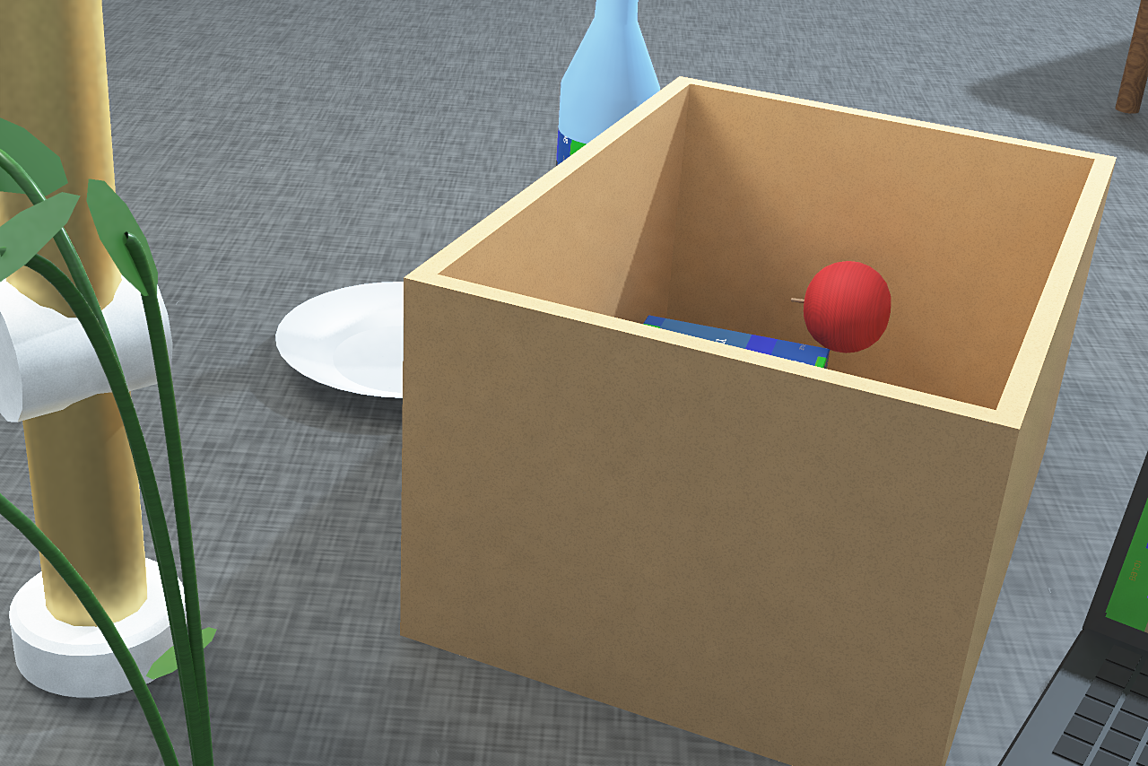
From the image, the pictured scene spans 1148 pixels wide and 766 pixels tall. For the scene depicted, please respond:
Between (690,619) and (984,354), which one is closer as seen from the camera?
(690,619)

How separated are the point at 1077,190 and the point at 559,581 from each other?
45.0 centimetres

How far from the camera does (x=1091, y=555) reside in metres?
0.966

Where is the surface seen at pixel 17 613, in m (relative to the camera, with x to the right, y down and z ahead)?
(-0.290, 0.120, 0.792)

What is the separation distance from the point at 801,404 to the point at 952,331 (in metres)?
0.408

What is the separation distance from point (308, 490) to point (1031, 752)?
1.531ft

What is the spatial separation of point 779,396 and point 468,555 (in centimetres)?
20.7

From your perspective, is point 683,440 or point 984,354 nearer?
point 683,440

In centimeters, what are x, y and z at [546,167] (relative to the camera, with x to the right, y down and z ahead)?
(-2.7, -21.7, 152.6)

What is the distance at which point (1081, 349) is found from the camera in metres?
1.232

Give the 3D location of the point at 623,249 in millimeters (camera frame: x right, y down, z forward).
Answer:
(33, -89, 1014)

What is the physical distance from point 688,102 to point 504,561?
0.414 meters

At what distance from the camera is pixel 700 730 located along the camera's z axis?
793 millimetres

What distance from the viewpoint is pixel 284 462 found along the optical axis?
100.4 centimetres

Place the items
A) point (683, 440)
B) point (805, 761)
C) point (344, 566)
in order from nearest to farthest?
1. point (683, 440)
2. point (805, 761)
3. point (344, 566)

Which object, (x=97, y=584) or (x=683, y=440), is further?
(x=97, y=584)

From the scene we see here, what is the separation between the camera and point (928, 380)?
1.083 meters

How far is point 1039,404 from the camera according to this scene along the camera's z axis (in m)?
0.779

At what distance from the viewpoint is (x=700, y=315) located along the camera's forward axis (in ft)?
3.724

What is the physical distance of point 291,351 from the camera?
3.619ft

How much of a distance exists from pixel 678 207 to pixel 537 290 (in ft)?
0.823

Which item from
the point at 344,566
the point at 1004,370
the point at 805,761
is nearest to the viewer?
the point at 805,761

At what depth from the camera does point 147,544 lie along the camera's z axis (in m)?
0.913
